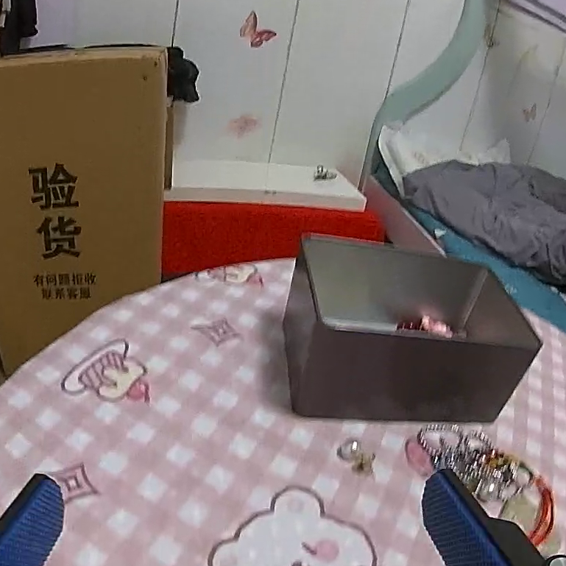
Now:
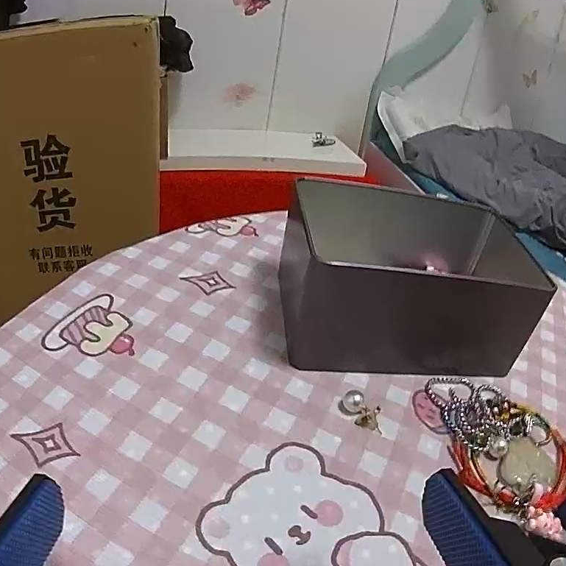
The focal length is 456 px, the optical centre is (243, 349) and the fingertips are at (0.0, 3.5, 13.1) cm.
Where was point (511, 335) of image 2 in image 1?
[499, 387]
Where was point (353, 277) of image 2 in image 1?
[354, 339]
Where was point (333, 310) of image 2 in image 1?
[334, 367]
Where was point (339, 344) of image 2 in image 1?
[339, 396]
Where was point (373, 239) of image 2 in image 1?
[372, 292]
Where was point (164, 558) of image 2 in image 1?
out of view
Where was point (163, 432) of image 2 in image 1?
[178, 475]
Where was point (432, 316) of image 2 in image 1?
[426, 372]
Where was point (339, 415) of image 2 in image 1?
[337, 461]
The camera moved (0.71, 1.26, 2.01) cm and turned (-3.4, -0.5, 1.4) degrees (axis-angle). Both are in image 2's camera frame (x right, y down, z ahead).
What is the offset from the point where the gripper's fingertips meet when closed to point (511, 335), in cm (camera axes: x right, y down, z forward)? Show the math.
Same point in image 1: (499, 387)
Lens distortion: too large to triangulate
Depth by eye ≈ 22.3 cm
Right of the camera ≈ 15.0 cm
Down from the camera ≈ -0.8 cm
Offset = (right, down, depth) - fingertips = (15.0, -0.8, 22.3) - (0.0, 3.5, 13.1) = (15.0, -4.3, 9.2) cm
Between the fingers? no
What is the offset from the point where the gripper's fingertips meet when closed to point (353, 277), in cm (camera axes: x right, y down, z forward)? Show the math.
Same point in image 1: (354, 339)
Lens distortion: too large to triangulate
Depth by eye ≈ 19.5 cm
Right of the camera ≈ 4.8 cm
Down from the camera ≈ -3.2 cm
Offset = (right, down, depth) - fingertips = (4.8, -3.2, 19.5) - (0.0, 3.5, 13.1) = (4.8, -6.7, 6.4) cm
Between the fingers? no
